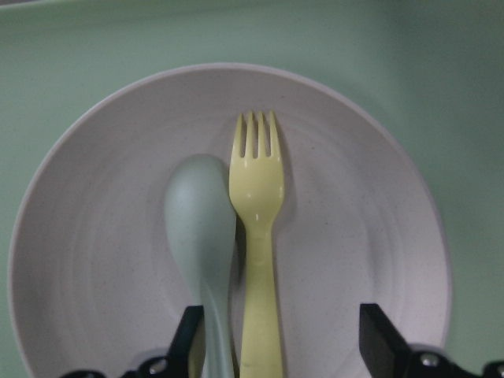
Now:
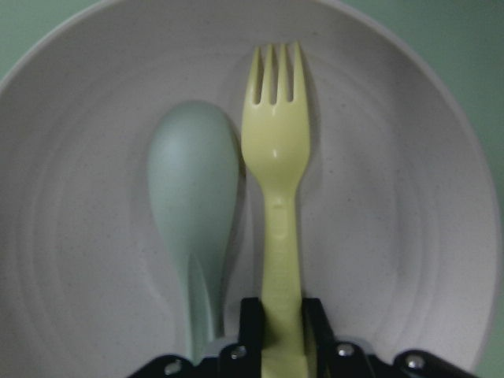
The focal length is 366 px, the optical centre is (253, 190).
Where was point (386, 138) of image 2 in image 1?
[350, 171]
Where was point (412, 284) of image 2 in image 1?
[386, 289]
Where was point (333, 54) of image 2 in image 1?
[300, 110]
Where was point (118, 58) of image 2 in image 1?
[132, 130]
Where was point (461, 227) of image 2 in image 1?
[417, 238]
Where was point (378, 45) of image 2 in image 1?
[332, 102]
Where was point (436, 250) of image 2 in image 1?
[401, 258]
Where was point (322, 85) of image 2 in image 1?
[294, 134]
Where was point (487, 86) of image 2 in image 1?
[430, 120]
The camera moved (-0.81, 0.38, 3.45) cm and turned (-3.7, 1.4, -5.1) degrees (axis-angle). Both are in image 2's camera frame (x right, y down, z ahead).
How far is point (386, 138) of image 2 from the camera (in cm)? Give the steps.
In image 1: (350, 171)
Lens distortion: small
With the camera's turn undone = (350, 171) rotated by (3.7, -1.4, 5.1) degrees = (343, 156)
Shift in x = 343 − 386 = -43 px
Pixels from centre = 343 − 253 = 90 px
Depth = (focal length × move right − pixels from centre × move ahead) ÷ shift = (366 × (-0.81) − 90 × 3.45) ÷ (-43) = (-296.46 − 310.5) ÷ (-43) = -606.96 ÷ (-43) = 14.1 cm
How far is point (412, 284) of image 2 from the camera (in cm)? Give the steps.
In image 1: (386, 289)
Lens distortion: small
With the camera's turn undone = (386, 289) rotated by (3.7, -1.4, 5.1) degrees = (366, 274)
Shift in x = 366 − 412 = -46 px
Pixels from centre = 366 − 253 = 113 px
Depth = (focal length × move right − pixels from centre × move ahead) ÷ shift = (366 × (-0.81) − 113 × 3.45) ÷ (-46) = (-296.46 − 389.85) ÷ (-46) = -686.31 ÷ (-46) = 14.9 cm
